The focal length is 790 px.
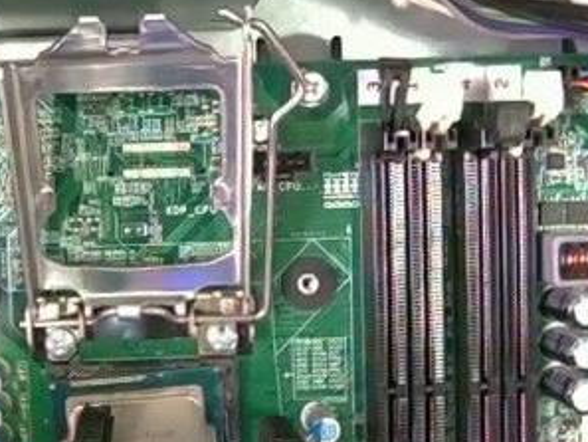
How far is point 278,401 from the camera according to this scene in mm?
182

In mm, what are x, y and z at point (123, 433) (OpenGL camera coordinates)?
(-37, -46, -169)

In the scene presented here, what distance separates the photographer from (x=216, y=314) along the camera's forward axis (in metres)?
0.172

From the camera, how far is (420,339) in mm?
184

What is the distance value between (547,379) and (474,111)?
6.3 cm

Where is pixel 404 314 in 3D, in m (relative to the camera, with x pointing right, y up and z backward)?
(0.024, -0.021, -0.184)

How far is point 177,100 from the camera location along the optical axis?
173 millimetres

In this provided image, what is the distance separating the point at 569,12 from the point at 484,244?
53mm

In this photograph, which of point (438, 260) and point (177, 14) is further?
point (438, 260)

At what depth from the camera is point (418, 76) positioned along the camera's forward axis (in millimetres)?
169

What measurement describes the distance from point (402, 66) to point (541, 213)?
0.160 feet

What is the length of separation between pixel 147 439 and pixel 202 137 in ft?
0.221

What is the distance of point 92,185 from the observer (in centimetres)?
17.1

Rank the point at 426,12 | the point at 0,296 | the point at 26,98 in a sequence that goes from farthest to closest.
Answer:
the point at 426,12
the point at 0,296
the point at 26,98

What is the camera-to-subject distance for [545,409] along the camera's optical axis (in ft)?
0.637

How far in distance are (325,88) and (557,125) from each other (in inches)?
2.12

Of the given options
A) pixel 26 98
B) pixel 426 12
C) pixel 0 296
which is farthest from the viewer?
pixel 426 12

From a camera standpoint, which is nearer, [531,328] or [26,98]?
[26,98]

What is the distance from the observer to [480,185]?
7.14 inches

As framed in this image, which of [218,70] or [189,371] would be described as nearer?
[218,70]

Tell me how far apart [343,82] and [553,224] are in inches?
2.29

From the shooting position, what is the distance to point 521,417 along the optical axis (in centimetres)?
18.7

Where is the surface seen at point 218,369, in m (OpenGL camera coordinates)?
(-0.017, -0.033, -0.176)
